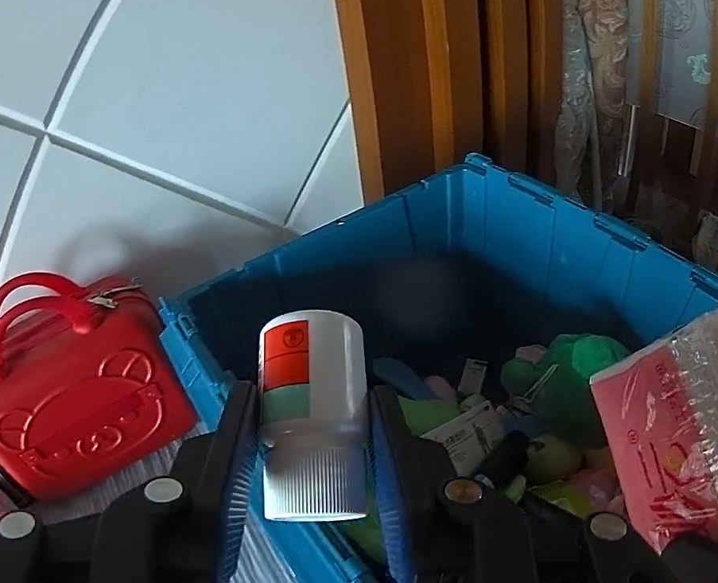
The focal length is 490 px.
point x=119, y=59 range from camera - 52.3 cm
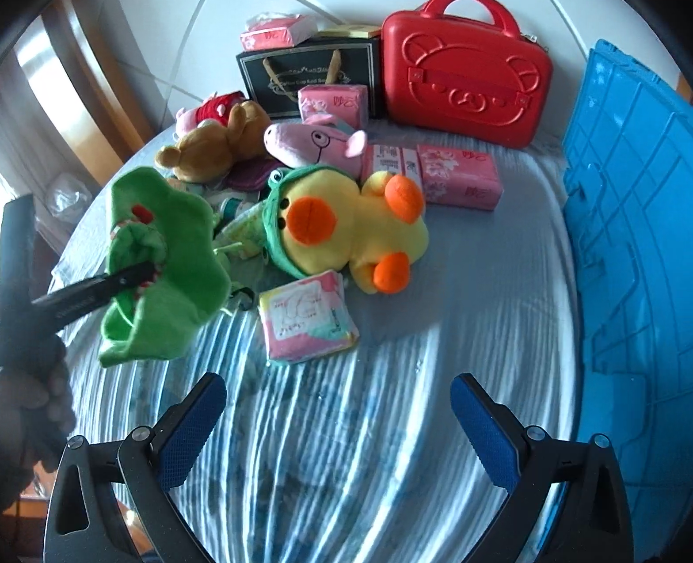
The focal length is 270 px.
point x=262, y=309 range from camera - 26.6 cm
